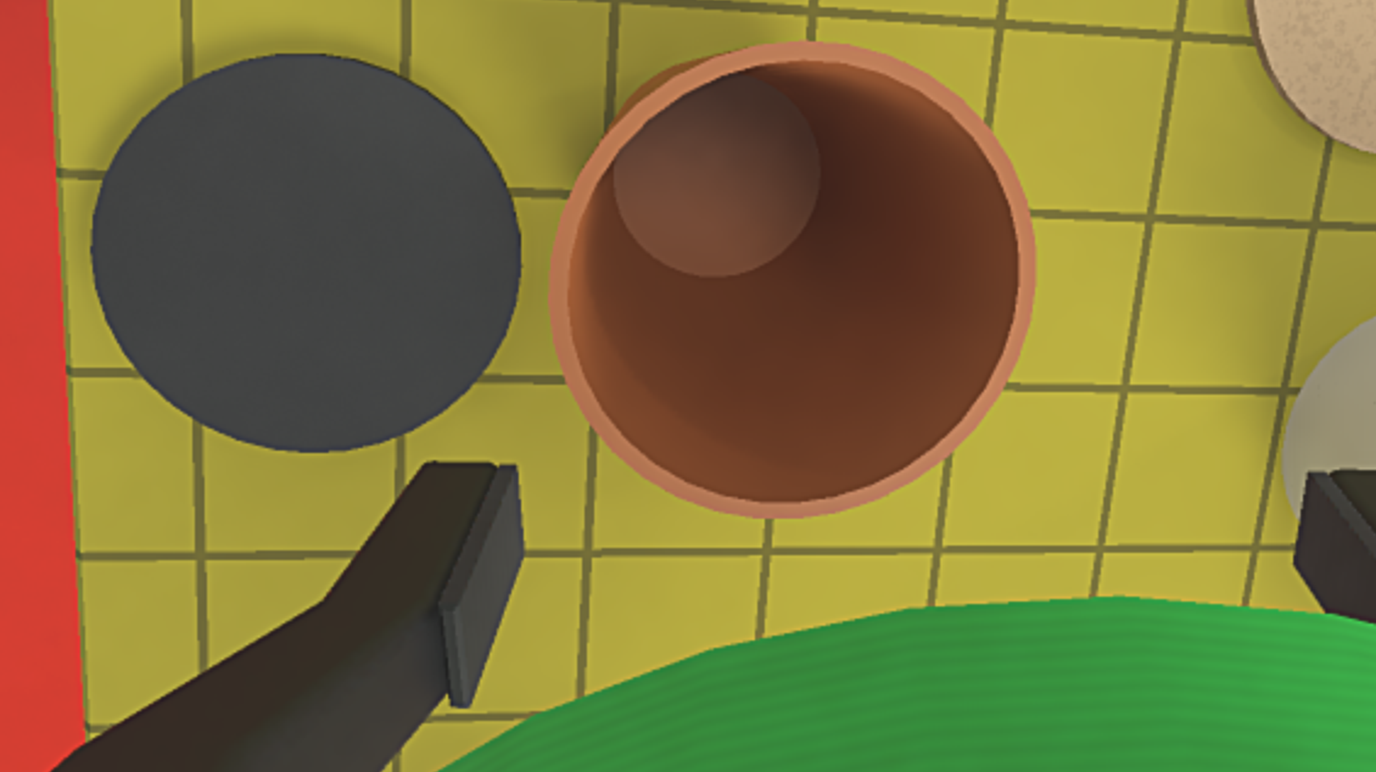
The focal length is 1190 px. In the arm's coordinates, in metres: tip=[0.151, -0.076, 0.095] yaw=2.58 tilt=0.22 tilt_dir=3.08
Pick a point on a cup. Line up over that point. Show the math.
Cup: at (792, 278)
Going straight down, the gripper lands at: (682, 153)
Gap right in the picture: about 0.025 m
Gap up in the picture: about -0.028 m
Picture right, in the arm's axes = (cos(yaw), sin(yaw)) = (cos(2.58), sin(2.58)) = (-0.846, 0.533)
Picture up, in the arm's axes = (-sin(yaw), cos(yaw)) = (-0.533, -0.846)
Move = gap right * picture right + gap up * picture up = 0.025 * (-0.846, 0.533) + (-0.028) * (-0.533, -0.846) = (-0.006, 0.037) m
Goal = tip + move = (0.151, -0.076) + (-0.006, 0.037) = (0.145, -0.039) m
Distance to move = sqrt((-0.006)^2 + 0.037^2) = 0.037 m
Lined up before moving (within 0.02 m)? 0.037 >= 0.02, so no
